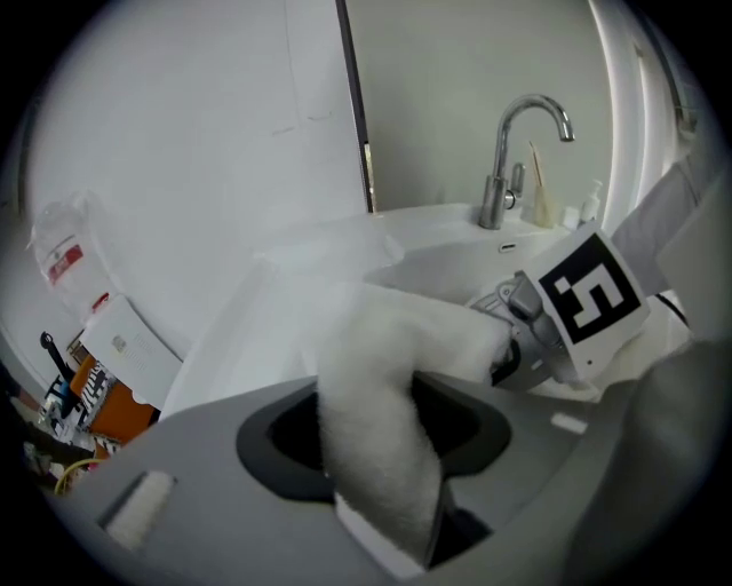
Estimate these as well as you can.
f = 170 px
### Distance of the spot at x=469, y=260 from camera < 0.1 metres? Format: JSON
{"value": false}

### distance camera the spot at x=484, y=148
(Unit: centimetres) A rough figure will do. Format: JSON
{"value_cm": 38}

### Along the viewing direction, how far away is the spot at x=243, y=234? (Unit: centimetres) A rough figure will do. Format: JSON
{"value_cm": 33}

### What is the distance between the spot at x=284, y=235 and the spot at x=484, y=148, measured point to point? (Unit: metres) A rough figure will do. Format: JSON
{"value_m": 0.64}

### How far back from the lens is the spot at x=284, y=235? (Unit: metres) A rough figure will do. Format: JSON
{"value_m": 0.35}

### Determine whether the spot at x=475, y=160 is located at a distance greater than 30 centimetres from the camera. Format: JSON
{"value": true}

